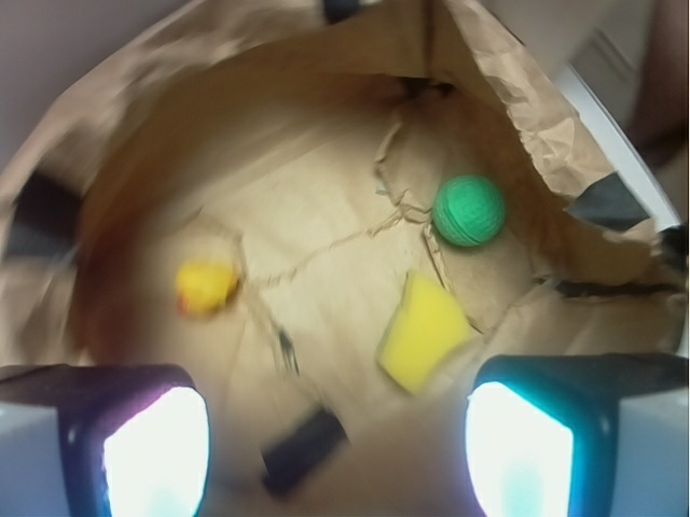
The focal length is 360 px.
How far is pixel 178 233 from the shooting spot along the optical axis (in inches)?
8.78

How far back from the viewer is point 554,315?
197mm

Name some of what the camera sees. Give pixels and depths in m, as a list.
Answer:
- green sponge (469,211): 0.195 m
- rubber duck (206,287): 0.205 m
- yellow sponge (423,331): 0.195 m

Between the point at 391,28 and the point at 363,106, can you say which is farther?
the point at 363,106

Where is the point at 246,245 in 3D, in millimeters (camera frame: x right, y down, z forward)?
(-51, -12, 222)

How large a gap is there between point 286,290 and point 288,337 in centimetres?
2.8

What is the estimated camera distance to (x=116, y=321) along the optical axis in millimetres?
213

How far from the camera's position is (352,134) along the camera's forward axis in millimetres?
232

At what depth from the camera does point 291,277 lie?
219 millimetres

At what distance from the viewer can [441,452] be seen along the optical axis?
0.664 ft

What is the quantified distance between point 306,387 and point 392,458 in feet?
0.212

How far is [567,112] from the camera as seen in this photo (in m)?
0.126

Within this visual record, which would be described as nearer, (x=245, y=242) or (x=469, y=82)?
(x=469, y=82)

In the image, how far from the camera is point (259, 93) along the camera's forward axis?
201 mm

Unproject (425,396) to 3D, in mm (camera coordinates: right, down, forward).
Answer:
(57, 78, 207)

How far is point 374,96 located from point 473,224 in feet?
0.340

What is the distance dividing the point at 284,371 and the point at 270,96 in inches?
6.40
